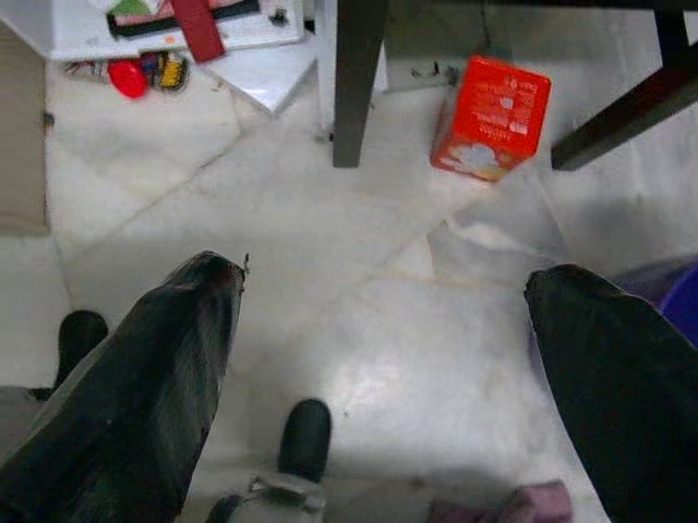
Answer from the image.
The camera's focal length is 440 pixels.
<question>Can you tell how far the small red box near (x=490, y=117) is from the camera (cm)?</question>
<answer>approx. 56.4 cm</answer>
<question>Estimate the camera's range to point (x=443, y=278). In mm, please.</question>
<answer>approx. 673 mm</answer>
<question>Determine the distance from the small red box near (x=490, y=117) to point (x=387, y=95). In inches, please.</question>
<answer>approx. 7.1 in</answer>
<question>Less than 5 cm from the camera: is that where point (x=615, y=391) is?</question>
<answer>nope</answer>
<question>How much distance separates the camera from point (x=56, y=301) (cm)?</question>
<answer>approx. 63.6 cm</answer>
